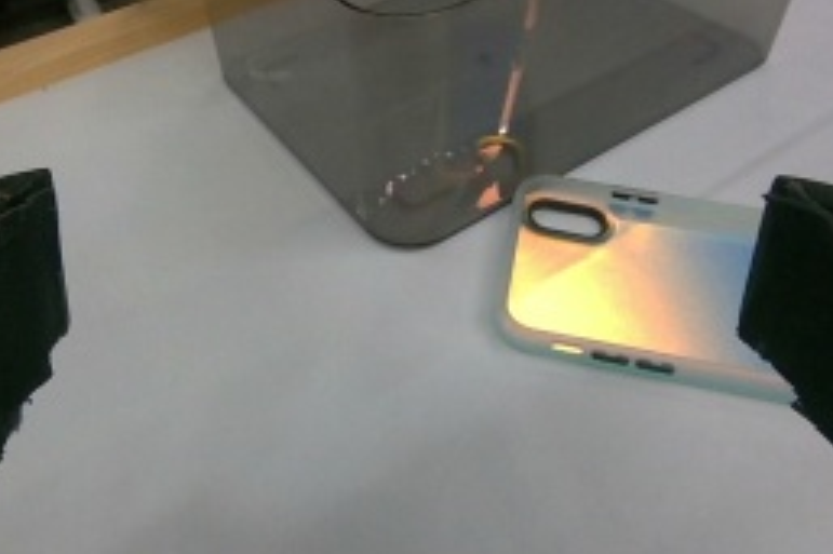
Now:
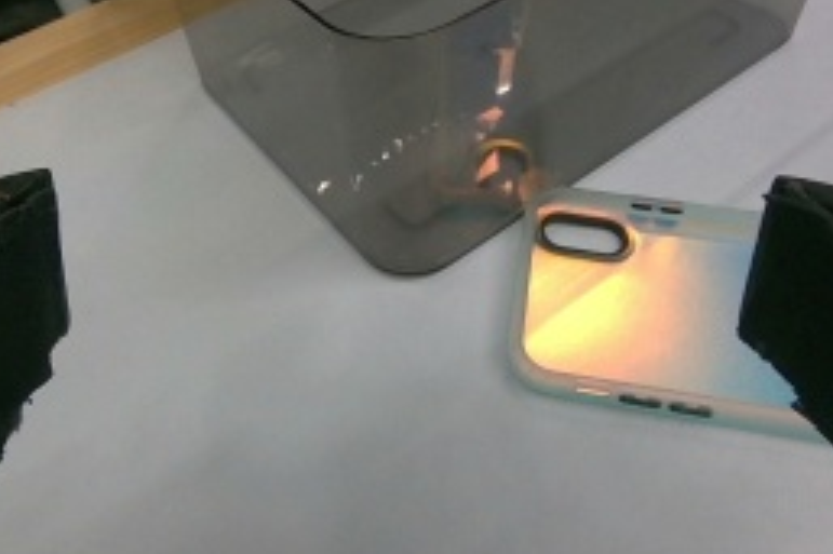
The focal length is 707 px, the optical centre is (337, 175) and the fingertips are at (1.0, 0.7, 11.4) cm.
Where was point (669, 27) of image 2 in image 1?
[651, 39]
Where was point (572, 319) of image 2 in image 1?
[553, 289]
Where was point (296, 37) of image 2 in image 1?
[317, 35]
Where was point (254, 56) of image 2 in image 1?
[276, 52]
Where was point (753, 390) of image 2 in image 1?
[715, 354]
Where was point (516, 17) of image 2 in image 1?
[517, 31]
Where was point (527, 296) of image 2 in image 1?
[513, 268]
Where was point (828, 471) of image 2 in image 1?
[791, 433]
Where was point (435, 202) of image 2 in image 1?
[434, 185]
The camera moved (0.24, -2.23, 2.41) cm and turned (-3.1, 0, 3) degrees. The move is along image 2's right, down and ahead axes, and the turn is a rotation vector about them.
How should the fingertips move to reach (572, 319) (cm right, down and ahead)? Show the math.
In image 1: (553, 289)
Lens distortion: small
Without the rotation = (553, 289) rotated by (3.1, 0, -3) degrees = (556, 239)
Shift in y = 239 - 319 = -80 px
Pixels from centre = 239 - 175 = 64 px
Depth = (focal length * move down - pixels from centre * move ahead) / shift = (707 * (-2.23) - 64 * 2.41) / (-80) = (-1576.61 - 154.24) / (-80) = -1730.85 / (-80) = 21.6 cm
Right of the camera = (x - centre x) * depth / focal length = (572 - 337) * 21.6 / 707 = 7.2 cm
Down from the camera = (y - centre y) * depth / focal length = (319 - 175) * 21.6 / 707 = 4.4 cm
From the fingertips = (right, down, depth) - fingertips = (7.2, 4.4, 21.6) - (1.0, 0.7, 11.4) = (6.2, 3.7, 10.2) cm
Is that point where the fingertips would close? no
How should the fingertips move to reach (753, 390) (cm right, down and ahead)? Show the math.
In image 1: (715, 354)
Lens distortion: small
Without the rotation = (715, 354) rotated by (3.1, 0, -3) degrees = (718, 294)
Shift in y = 294 - 390 = -96 px
Pixels from centre = 294 - 175 = 119 px
Depth = (focal length * move down - pixels from centre * move ahead) / shift = (707 * (-2.23) - 119 * 2.41) / (-96) = (-1576.61 - 286.79) / (-96) = -1863.4 / (-96) = 19.4 cm
Right of the camera = (x - centre x) * depth / focal length = (753 - 337) * 19.4 / 707 = 11.4 cm
Down from the camera = (y - centre y) * depth / focal length = (390 - 175) * 19.4 / 707 = 5.9 cm
From the fingertips = (right, down, depth) - fingertips = (11.4, 5.9, 19.4) - (1.0, 0.7, 11.4) = (10.4, 5.2, 8.0) cm
Is that point where the fingertips would close? no
